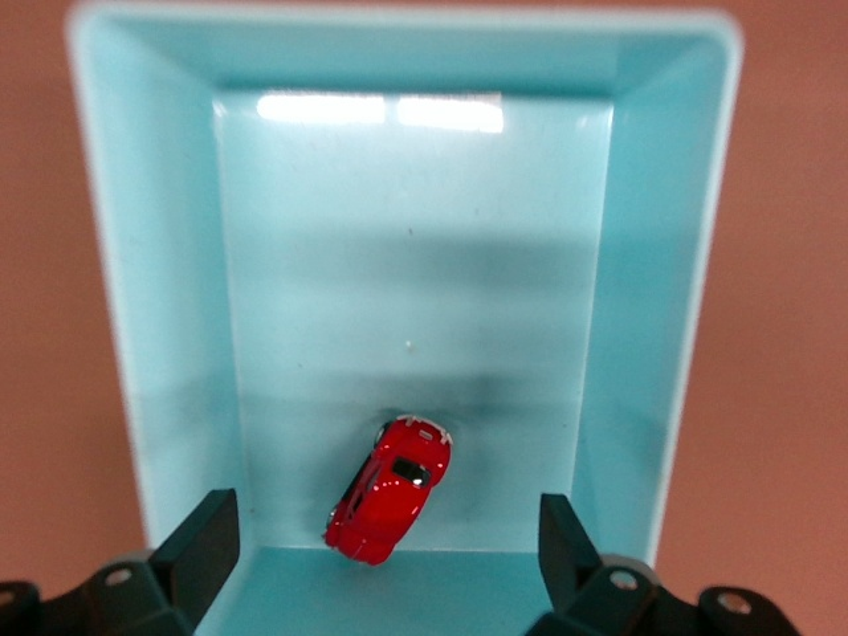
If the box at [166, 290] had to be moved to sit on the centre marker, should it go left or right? right
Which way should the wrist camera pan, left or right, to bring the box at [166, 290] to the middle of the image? left
